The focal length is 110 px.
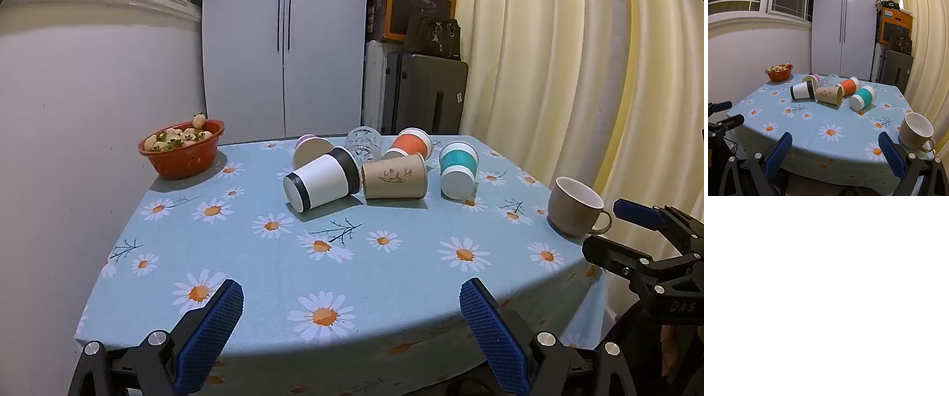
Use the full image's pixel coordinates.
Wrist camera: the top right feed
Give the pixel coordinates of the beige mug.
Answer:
(915,131)

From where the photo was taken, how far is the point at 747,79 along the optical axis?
2.196 ft

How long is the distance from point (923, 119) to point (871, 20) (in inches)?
64.11

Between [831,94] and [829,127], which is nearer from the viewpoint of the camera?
[829,127]

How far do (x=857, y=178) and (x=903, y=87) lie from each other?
1.256 m

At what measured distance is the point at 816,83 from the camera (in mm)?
471

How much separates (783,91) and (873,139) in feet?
1.432

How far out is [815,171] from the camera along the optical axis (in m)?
0.289

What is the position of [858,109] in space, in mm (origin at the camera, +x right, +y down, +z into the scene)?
(103, 40, 354)

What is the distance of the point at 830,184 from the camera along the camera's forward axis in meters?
0.455

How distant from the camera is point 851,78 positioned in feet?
1.497

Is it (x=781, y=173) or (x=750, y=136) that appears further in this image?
(x=781, y=173)

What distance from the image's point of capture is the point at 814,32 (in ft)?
4.993

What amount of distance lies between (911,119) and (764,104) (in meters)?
0.533

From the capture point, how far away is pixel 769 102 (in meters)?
0.409

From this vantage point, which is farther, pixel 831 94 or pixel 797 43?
pixel 797 43

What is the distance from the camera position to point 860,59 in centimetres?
157.6

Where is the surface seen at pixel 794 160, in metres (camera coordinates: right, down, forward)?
(-0.108, 0.189, 0.279)
